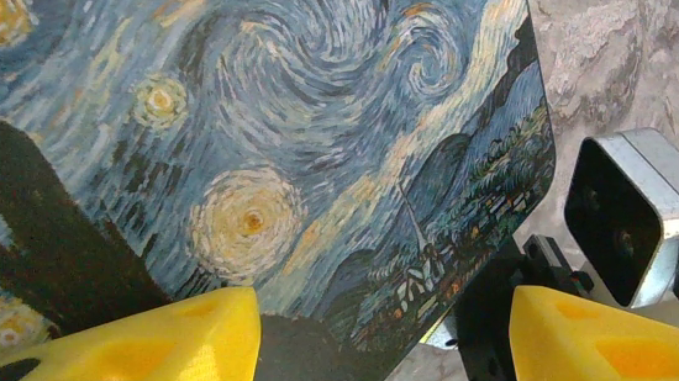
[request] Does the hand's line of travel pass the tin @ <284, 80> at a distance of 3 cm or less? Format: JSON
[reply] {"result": false}
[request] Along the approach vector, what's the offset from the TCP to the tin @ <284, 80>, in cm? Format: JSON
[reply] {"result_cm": 2.0}
